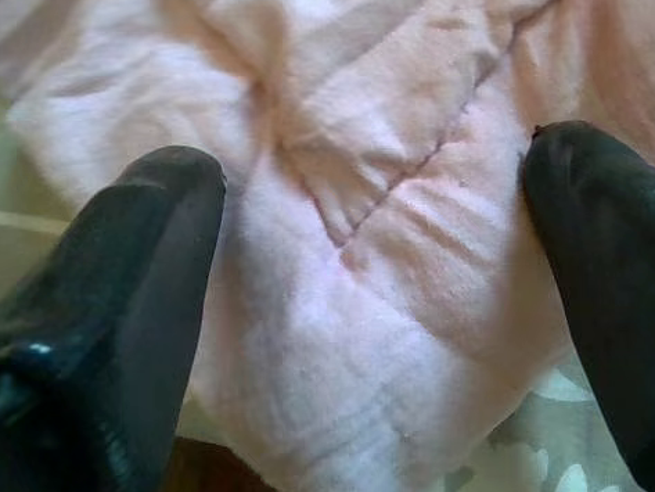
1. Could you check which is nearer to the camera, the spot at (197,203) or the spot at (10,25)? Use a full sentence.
Of the spot at (197,203) and the spot at (10,25), the one in front from the camera's view is the spot at (197,203).
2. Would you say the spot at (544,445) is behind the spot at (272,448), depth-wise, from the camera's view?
yep
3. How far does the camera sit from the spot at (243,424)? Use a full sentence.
The range from the camera to the spot at (243,424) is 10cm.
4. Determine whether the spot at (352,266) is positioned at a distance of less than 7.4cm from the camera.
nope
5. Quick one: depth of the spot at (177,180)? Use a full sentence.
The z-distance from the camera to the spot at (177,180) is 8cm.
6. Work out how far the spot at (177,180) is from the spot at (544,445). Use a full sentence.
A string stretched from the spot at (177,180) to the spot at (544,445) would measure 9cm.
